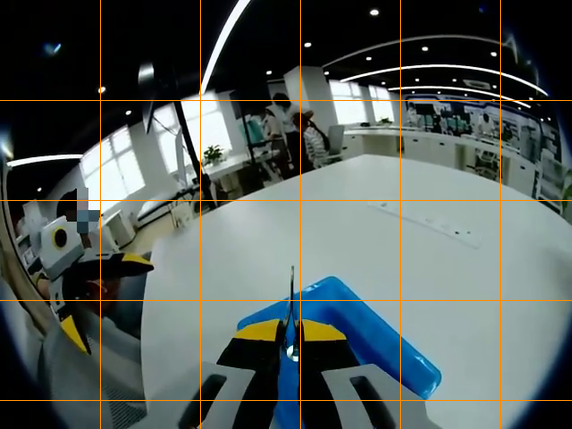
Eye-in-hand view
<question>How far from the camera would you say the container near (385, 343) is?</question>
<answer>14 centimetres</answer>
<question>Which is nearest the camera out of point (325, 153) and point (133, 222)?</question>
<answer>Point (325, 153)</answer>
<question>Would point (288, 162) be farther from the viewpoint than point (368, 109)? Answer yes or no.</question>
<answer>No</answer>
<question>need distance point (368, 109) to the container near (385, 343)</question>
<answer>648 centimetres</answer>
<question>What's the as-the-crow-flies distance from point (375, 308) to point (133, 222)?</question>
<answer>467 centimetres</answer>
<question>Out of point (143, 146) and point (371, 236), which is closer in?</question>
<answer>Point (371, 236)</answer>
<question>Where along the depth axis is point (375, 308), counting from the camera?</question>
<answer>21 centimetres</answer>
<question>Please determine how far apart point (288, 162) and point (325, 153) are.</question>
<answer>84 centimetres</answer>
